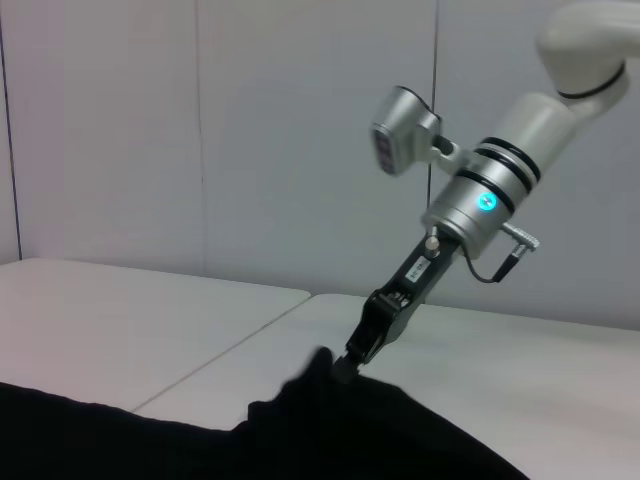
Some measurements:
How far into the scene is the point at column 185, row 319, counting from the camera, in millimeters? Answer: ~814 millimeters
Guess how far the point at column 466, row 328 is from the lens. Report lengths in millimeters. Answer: ~787 millimeters
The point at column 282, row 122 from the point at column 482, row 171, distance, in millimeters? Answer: ~487 millimeters
